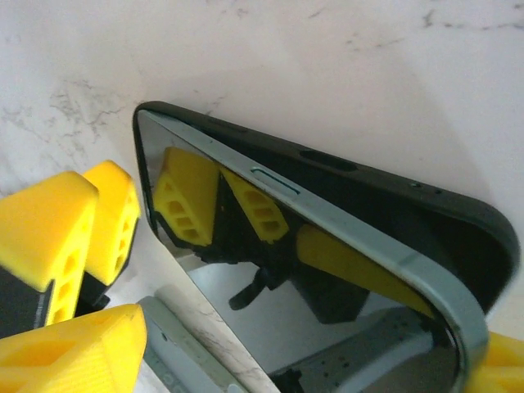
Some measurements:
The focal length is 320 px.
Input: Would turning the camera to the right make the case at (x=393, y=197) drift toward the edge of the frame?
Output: no
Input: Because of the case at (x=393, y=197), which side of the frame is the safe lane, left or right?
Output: left
